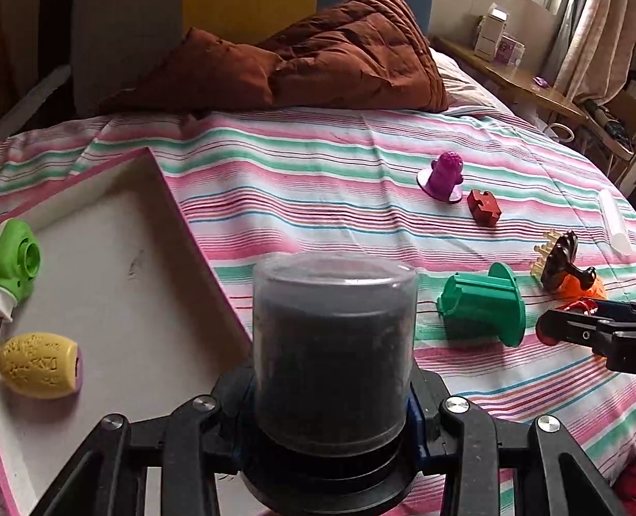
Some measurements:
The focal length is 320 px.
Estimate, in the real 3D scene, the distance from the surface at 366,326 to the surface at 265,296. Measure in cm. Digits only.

2.4

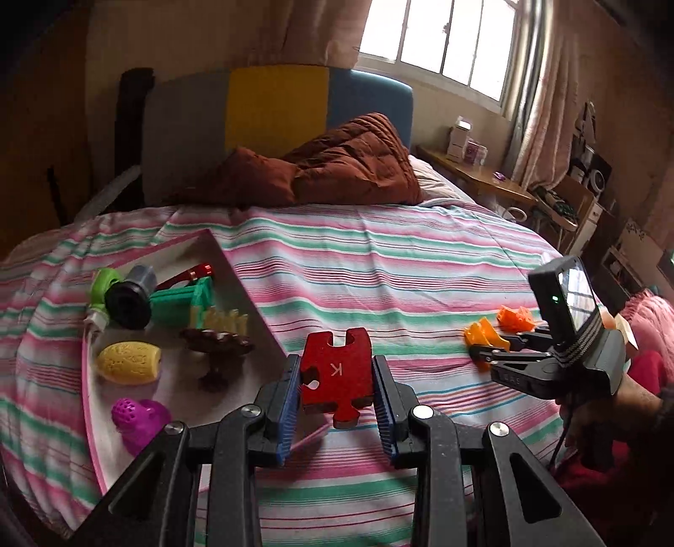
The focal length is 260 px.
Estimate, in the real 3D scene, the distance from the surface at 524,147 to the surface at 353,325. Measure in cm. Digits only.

173.1

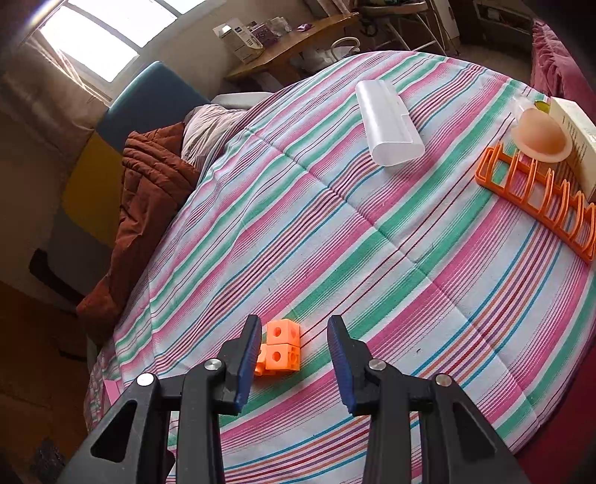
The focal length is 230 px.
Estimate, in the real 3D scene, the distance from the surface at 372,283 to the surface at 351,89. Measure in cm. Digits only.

30.2

